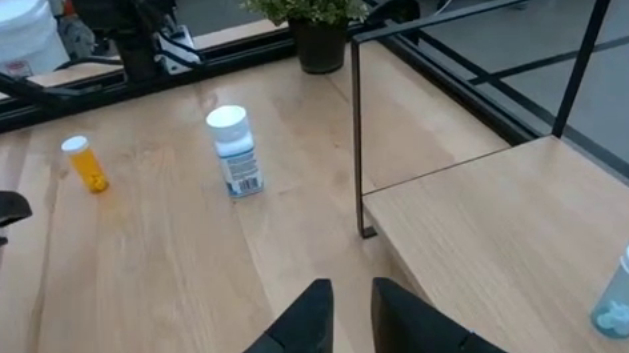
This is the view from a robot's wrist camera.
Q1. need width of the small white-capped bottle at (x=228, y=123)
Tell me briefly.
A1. Something like 3.6 centimetres.

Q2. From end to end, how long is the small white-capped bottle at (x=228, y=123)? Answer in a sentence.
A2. It measures roughly 9.0 centimetres.

